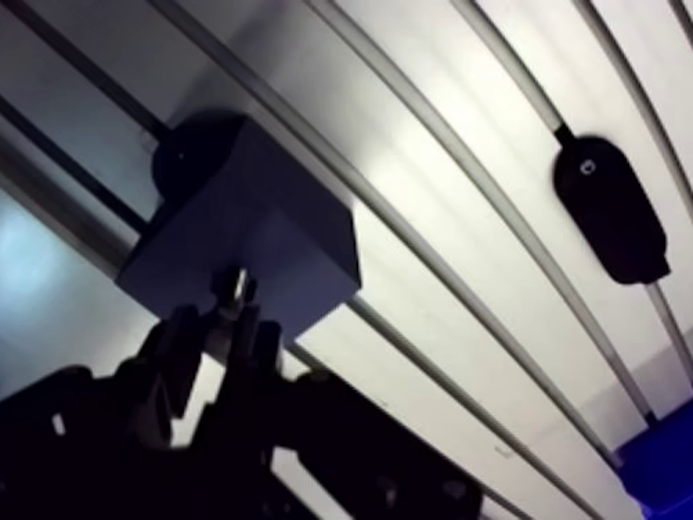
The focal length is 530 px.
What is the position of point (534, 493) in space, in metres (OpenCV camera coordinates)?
(0.171, 0.207, 0.421)

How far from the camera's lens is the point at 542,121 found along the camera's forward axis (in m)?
0.252

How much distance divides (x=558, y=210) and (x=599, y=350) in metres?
0.123

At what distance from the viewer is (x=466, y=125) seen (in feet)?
0.828

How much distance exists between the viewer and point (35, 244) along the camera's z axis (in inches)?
10.32

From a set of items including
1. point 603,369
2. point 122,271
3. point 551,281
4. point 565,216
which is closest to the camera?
point 122,271

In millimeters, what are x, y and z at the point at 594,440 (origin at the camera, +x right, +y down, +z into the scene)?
(215, 152, 401)

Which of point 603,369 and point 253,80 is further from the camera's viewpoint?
point 603,369

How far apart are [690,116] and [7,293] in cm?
42.0

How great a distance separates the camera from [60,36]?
22.2 centimetres

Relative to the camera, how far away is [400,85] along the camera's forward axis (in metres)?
0.249

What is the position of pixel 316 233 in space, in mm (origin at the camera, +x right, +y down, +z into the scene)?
(-12, -11, 214)

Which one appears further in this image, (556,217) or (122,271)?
(556,217)

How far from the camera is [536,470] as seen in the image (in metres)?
0.403

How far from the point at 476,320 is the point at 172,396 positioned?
0.219 m

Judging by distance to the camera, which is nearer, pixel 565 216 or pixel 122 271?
pixel 122 271

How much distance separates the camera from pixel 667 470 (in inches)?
13.87

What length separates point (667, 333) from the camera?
33.1 cm

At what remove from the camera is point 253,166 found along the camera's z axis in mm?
207

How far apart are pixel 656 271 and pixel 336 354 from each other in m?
0.199

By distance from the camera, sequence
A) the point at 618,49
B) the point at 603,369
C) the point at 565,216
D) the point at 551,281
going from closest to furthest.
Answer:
the point at 618,49, the point at 565,216, the point at 551,281, the point at 603,369

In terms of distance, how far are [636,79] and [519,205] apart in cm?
9.8

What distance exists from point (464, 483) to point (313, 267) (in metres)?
0.127
